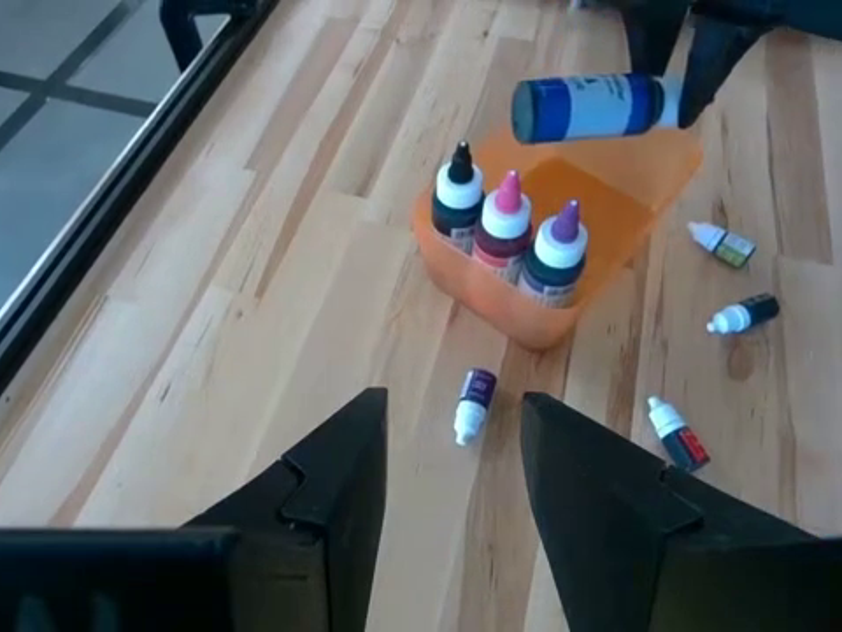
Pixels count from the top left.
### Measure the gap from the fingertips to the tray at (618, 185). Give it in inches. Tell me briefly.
From the end effector fingertips to the tray at (618, 185) it is 16.0 inches.

